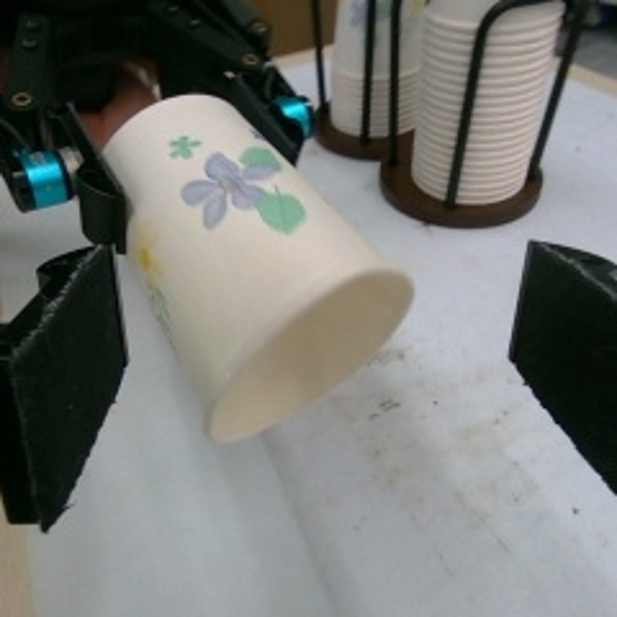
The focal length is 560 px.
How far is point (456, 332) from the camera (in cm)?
28.5
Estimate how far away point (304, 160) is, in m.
0.429
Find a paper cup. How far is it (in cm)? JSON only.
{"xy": [281, 302], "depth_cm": 12.1}
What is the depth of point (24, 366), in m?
0.071
